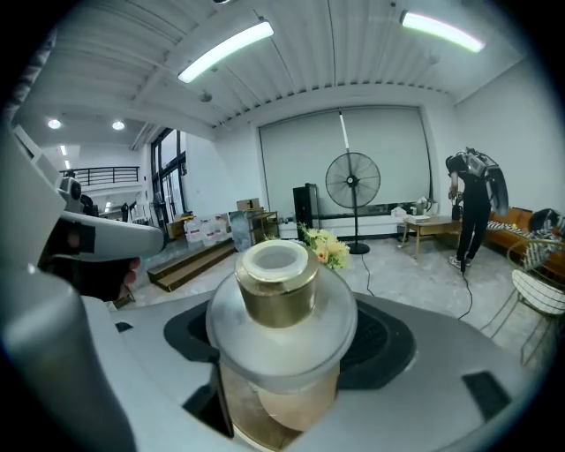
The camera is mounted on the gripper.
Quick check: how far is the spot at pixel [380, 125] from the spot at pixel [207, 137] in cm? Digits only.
361

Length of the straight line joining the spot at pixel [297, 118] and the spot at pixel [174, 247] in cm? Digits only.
367

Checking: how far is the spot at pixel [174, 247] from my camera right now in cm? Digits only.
232

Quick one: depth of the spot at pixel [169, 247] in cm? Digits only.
234

